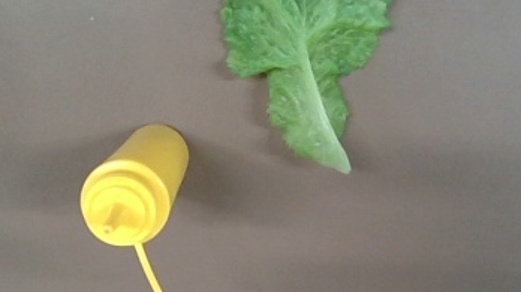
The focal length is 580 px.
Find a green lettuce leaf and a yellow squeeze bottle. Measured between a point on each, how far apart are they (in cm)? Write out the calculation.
Green lettuce leaf: at (304, 9), depth ≈ 38.6 cm
Yellow squeeze bottle: at (129, 195), depth ≈ 29.5 cm
Difference in the image plane ≈ 16.3 cm
Depth difference = 38.6 − 29.5 = 9.1 cm
Distance = √(difference in the image plane² + depth difference²) = √(16.3² + 9.1²) = 18.7 cm
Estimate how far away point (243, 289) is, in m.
0.475
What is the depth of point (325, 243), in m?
0.461
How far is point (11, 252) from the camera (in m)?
0.467
